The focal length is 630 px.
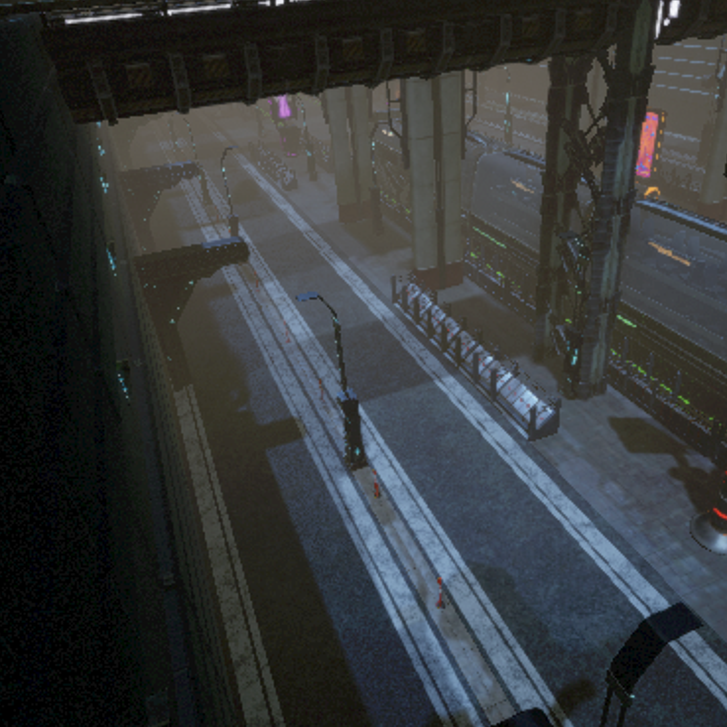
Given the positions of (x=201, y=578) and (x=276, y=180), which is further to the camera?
(x=276, y=180)

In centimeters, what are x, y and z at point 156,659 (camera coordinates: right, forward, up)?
(-200, 611, -288)

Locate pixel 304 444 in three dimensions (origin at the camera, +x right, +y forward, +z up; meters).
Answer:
(-1.82, 19.69, -2.56)

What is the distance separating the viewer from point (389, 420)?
2030 centimetres

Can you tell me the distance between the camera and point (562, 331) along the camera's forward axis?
20.3 metres

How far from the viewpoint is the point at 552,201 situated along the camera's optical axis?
63.1 ft

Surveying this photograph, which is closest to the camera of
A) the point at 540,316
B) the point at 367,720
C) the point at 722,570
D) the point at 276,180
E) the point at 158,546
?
the point at 158,546

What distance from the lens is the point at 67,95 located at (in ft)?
37.0

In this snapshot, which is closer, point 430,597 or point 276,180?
point 430,597

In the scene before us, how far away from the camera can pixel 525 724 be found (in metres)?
6.96

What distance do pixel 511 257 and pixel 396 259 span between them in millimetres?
6260

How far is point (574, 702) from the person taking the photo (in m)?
11.9

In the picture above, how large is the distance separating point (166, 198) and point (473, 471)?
3433 centimetres

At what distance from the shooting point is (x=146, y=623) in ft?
20.2

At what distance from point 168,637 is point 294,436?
12.8m

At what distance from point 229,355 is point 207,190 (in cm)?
2029

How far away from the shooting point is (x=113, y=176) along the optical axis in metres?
26.2

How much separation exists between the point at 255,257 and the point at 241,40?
21.7m

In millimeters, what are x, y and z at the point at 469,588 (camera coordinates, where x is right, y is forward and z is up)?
(2502, 14467, -5283)

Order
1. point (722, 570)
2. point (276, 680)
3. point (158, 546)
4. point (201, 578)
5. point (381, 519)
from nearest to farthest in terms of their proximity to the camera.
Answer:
point (158, 546)
point (201, 578)
point (276, 680)
point (722, 570)
point (381, 519)

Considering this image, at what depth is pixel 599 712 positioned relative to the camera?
38.4ft

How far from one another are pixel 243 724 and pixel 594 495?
1021 cm

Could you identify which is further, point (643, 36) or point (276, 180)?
point (276, 180)
